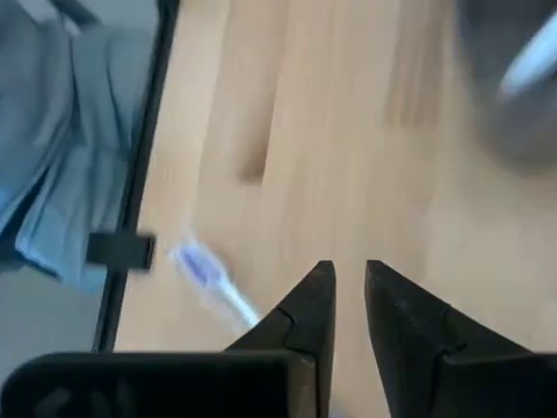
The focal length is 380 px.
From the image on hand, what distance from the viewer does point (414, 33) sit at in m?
0.192

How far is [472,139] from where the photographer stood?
169 millimetres

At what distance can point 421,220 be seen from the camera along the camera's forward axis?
6.83 inches

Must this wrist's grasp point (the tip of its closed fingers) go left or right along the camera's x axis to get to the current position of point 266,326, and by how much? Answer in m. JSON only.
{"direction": "left", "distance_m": 0.022}

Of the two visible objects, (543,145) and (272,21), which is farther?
(272,21)

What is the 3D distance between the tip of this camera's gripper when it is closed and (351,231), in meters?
0.083

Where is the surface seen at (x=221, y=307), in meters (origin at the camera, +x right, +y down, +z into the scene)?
(-0.032, 0.056, 0.216)

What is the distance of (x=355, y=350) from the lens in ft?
0.579

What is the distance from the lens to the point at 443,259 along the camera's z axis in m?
0.165

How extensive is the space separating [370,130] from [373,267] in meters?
0.115

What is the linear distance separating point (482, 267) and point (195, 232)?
16.0 centimetres

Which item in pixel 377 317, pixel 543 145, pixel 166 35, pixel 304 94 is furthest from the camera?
pixel 166 35

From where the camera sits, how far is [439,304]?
0.073 metres

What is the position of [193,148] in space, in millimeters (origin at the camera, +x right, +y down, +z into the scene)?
(-54, -39, 249)

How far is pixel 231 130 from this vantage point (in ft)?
0.777

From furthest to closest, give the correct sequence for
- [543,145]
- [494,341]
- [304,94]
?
[304,94]
[543,145]
[494,341]

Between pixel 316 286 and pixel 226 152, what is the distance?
0.539 ft

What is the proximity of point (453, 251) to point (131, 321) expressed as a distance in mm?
196

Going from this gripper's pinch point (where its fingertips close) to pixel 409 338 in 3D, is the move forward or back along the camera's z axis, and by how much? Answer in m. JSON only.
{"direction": "back", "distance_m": 0.039}

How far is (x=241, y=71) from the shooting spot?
0.243 metres

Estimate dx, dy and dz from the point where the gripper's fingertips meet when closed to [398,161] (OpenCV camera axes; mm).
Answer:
(40, -43, 76)

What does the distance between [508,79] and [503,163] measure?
0.040 meters

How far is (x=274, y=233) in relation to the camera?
20.9cm

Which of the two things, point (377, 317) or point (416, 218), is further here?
point (416, 218)

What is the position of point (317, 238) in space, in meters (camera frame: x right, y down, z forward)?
(0.021, 0.016, 0.196)

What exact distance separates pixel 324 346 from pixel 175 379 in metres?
0.033

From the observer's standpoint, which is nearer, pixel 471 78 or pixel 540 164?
pixel 540 164
